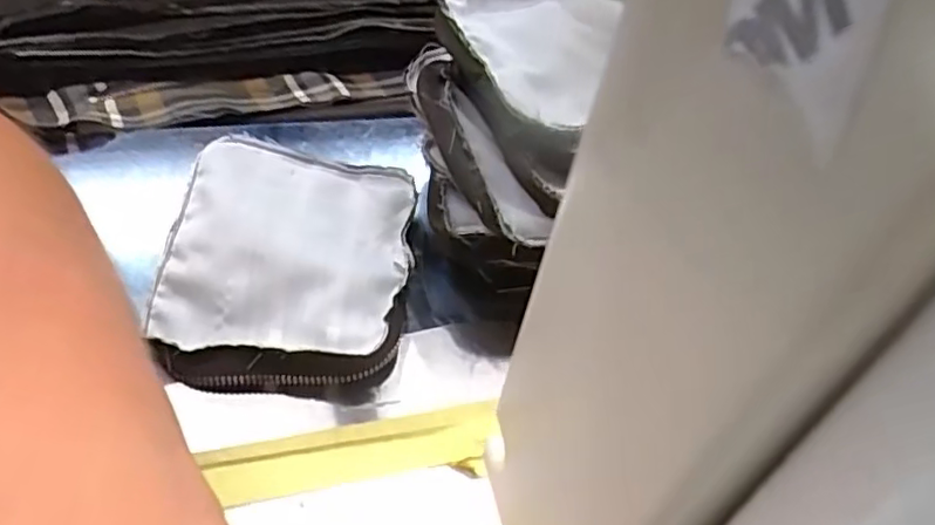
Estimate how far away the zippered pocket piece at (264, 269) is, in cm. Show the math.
Edges: (282, 145), (228, 393)
Actual span ~ 12.1 cm
Span in pixels = sqrt((282 - 228)**2 + (393 - 145)**2) = 254 px
Focal length ~ 700 px
Distance from the camera = focal length * actual span / span in pixels = 700 * 12.1 / 254 = 33.3 cm
